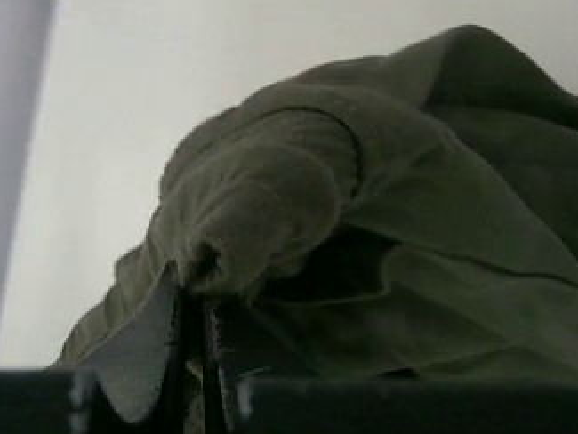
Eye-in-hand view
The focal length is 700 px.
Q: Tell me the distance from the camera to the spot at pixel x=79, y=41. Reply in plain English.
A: From the lens, the spot at pixel x=79, y=41 is about 82.2 centimeters away.
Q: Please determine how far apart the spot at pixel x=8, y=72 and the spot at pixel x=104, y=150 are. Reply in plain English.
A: The distance of the spot at pixel x=8, y=72 from the spot at pixel x=104, y=150 is about 30.8 centimeters.
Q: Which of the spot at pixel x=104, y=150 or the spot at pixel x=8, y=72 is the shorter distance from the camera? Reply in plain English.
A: Checking the spot at pixel x=104, y=150 against the spot at pixel x=8, y=72, the one with less depth is the spot at pixel x=104, y=150.
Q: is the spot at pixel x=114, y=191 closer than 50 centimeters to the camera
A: nope
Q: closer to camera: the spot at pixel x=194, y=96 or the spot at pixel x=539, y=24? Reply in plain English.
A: Looking at the spot at pixel x=194, y=96 and the spot at pixel x=539, y=24, what sits nearer the lens is the spot at pixel x=539, y=24.
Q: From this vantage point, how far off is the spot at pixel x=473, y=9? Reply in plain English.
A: The depth of the spot at pixel x=473, y=9 is 52.0 centimeters.
